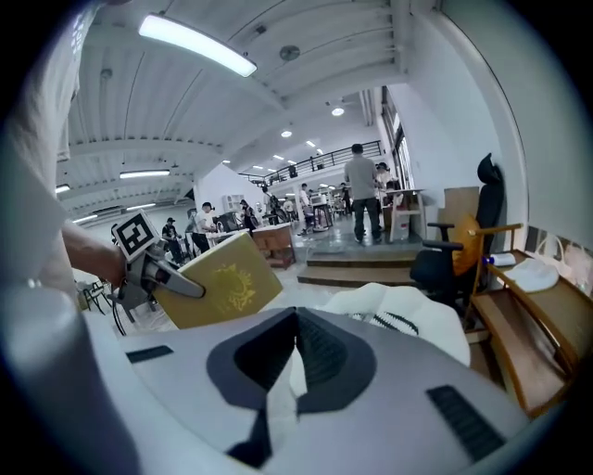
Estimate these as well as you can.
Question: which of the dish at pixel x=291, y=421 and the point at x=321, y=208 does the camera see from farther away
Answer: This photo doesn't show any dish.

Question: Could you tell me how far apart the point at x=283, y=281 and the point at x=397, y=211 really are (metres)? No need to be exact.
Answer: 1.9 metres

Question: Do you see a book anywhere? Write 1 for yes and 0 for no.
Answer: 1

Question: Report the point-to-point distance between the point at x=181, y=196 and the point at x=302, y=258. (Unit: metres) No need to be exact.
Answer: 5.6 metres

